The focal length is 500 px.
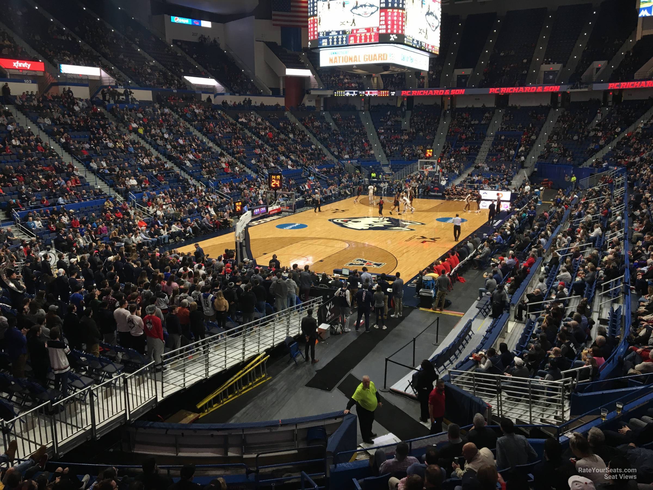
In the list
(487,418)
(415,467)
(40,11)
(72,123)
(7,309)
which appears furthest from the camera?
(40,11)

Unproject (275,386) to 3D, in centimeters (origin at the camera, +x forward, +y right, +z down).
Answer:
(1064, -107, 300)

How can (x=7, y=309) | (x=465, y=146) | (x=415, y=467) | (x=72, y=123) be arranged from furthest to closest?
(x=465, y=146), (x=72, y=123), (x=7, y=309), (x=415, y=467)

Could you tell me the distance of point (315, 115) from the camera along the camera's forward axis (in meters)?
50.1

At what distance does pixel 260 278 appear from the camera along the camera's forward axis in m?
12.8

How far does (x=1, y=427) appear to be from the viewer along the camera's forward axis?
639 cm

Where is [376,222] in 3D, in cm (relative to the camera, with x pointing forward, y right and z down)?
(2941, 292, -131)

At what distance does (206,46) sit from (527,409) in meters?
46.7

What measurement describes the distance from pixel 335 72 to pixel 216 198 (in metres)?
30.3

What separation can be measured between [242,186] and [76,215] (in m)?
11.9

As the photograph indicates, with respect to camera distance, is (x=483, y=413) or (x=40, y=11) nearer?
(x=483, y=413)

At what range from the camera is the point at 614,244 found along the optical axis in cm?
1532

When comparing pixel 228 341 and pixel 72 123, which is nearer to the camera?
pixel 228 341

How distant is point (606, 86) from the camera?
132ft

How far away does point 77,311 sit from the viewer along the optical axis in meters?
10.3

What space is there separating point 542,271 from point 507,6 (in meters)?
44.9

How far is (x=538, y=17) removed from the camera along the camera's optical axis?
1959 inches

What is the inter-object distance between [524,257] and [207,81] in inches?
1315

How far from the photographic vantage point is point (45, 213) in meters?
21.2

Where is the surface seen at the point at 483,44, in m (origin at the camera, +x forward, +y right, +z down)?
(50.88, 15.91, -20.26)

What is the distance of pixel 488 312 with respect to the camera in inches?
565

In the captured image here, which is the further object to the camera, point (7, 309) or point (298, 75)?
point (298, 75)

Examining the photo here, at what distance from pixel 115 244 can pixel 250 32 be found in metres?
34.8
